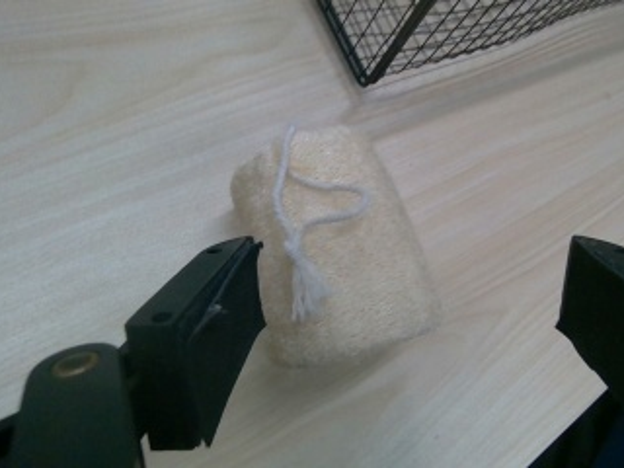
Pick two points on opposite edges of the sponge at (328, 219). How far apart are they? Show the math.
Physical span ≈ 7.4 cm
Edge pixels: (308, 133), (361, 355)
Span in pixels = √((361 - 308)² + (355 - 133)²) = 228 px
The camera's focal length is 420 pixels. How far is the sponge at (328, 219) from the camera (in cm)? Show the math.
Depth = focal length · physical span / span in pixels = 420 · 7.4 / 228 = 13.6 cm
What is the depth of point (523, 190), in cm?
24.8
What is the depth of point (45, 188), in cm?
15.8
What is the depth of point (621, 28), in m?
0.321
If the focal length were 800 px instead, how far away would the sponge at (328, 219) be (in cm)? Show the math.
Depth = focal length · physical span / span in pixels = 800 · 7.4 / 228 = 26.0 cm
